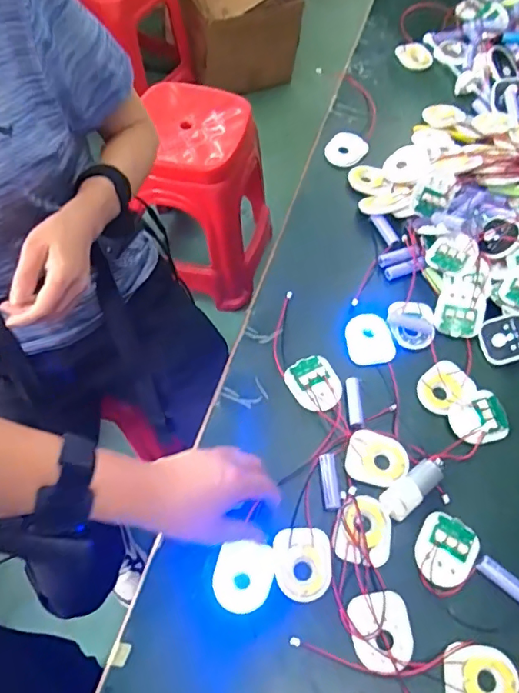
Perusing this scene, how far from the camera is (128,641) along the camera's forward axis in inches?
16.59

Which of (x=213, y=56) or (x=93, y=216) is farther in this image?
(x=213, y=56)

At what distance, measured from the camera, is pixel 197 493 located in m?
0.386

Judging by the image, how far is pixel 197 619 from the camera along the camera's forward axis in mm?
428

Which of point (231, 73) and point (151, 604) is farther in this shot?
point (231, 73)

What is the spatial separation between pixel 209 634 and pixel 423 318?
14.99 inches

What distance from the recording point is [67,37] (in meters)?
0.502

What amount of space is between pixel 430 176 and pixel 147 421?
1.691ft

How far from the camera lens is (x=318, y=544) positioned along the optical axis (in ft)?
1.495

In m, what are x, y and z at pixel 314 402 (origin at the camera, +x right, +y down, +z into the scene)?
(0.056, 0.057, 0.523)

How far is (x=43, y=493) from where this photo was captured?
1.092ft

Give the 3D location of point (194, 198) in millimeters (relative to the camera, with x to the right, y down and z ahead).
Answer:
(-151, -346, 1201)

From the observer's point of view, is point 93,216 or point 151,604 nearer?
point 151,604

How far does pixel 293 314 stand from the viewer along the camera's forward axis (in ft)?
1.893

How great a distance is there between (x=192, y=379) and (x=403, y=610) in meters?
0.421

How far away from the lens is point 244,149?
3.946 ft

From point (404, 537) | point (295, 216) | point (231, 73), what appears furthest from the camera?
point (231, 73)

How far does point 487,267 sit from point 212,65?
5.188ft

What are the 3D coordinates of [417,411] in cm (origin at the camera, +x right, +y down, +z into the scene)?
(16.2, 6.6, 52.4)

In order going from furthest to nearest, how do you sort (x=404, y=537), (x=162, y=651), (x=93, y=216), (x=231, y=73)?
(x=231, y=73)
(x=93, y=216)
(x=404, y=537)
(x=162, y=651)

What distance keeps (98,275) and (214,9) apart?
1.401 meters

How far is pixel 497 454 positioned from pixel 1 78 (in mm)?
598

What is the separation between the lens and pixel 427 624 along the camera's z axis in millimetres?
430
